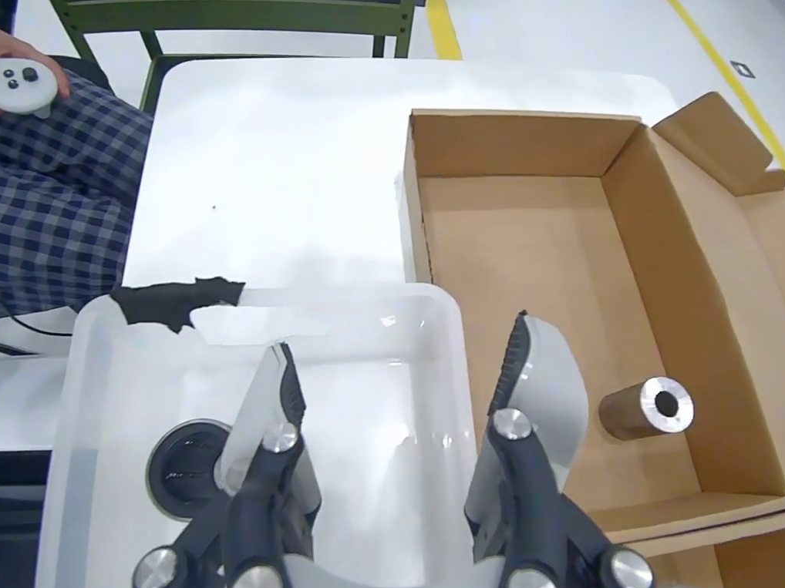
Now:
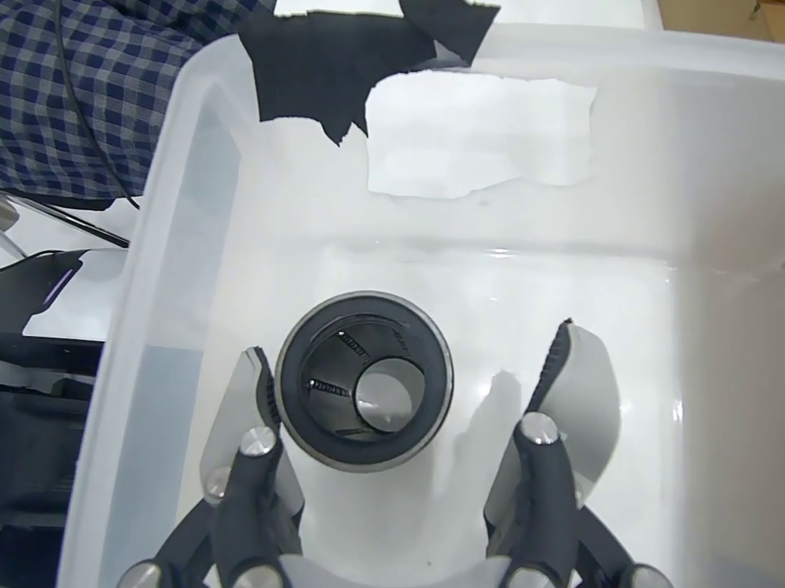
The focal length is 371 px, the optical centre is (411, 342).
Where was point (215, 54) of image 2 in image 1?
[97, 304]
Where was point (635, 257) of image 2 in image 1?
[390, 359]
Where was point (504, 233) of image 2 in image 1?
[304, 355]
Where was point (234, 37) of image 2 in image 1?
[108, 296]
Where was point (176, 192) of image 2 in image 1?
[79, 383]
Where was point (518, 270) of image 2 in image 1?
[318, 375]
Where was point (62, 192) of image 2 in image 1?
out of view
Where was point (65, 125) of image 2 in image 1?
out of view
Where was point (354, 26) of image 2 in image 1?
[173, 292]
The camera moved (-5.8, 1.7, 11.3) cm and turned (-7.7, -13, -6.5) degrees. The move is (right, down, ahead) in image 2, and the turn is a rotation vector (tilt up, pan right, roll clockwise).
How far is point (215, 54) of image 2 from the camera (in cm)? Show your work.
Same point in image 1: (97, 304)
Lens distortion: too large to triangulate
Depth: about 9.6 cm
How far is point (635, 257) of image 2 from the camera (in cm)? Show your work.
Same point in image 1: (390, 359)
Lens distortion: small
Corrected for the turn = (390, 359) rotated by (7.7, 13, 6.5) degrees = (476, 311)
Disparity in x = 476 - 635 = -159 px
Pixels from centre = 476 - 411 = 65 px
Depth = (focal length * move right - pixels from centre * move ahead) / disparity = (371 * (-5.8) - 65 * 11.3) / (-159) = (-2151.8 - 734.5) / (-159) = -2886.3 / (-159) = 18.2 cm
